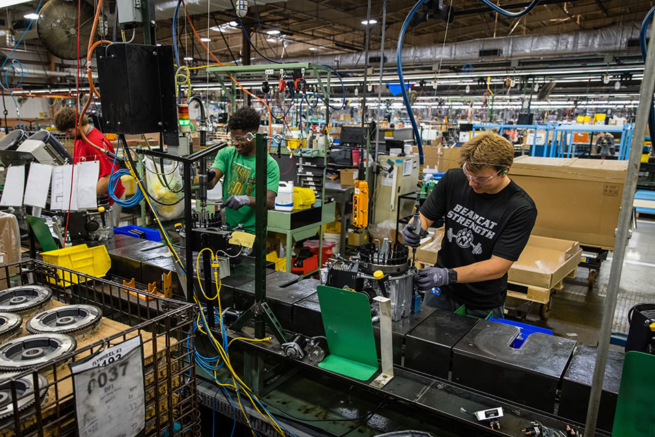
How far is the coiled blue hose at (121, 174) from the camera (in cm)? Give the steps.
Edges: (116, 153), (128, 207)
Actual size ≈ 22.4 cm
Apparent size = √((128 − 116)² + (207 − 153)²) = 55 px
Focal length ≈ 430 px
Distance from the camera = focal length × actual size ÷ apparent size = 430 × 22.4 ÷ 55 = 175.1 cm
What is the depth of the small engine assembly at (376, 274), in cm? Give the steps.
Edges: (319, 270), (417, 270)
Actual size ≈ 32.8 cm
Apparent size = 417 − 319 = 98 px
Distance from the camera = focal length × actual size ÷ apparent size = 430 × 32.8 ÷ 98 = 143.9 cm
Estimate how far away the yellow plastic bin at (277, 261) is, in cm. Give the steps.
Edges: (275, 251), (275, 270)
Actual size ≈ 16.4 cm
Apparent size = 270 − 251 = 19 px
Distance from the camera = focal length × actual size ÷ apparent size = 430 × 16.4 ÷ 19 = 371.2 cm
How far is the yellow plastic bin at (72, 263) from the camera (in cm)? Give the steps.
Edges: (47, 275), (111, 261)
Actual size ≈ 28.2 cm
Apparent size = √((111 − 47)² + (275 − 261)²) = 66 px
Distance from the camera = focal length × actual size ÷ apparent size = 430 × 28.2 ÷ 66 = 183.7 cm
